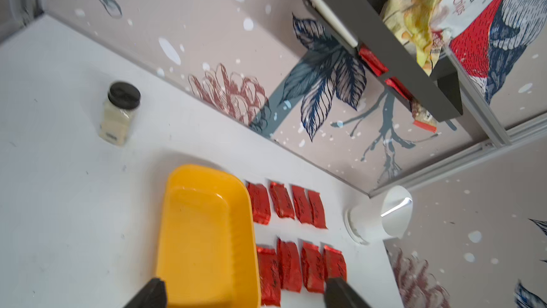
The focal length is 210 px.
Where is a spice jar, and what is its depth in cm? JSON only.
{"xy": [121, 104], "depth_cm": 31.3}
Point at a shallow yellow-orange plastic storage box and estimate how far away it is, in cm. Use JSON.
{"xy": [207, 253], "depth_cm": 38.3}
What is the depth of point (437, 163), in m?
0.762
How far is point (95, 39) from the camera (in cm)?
47.7
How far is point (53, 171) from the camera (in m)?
0.311
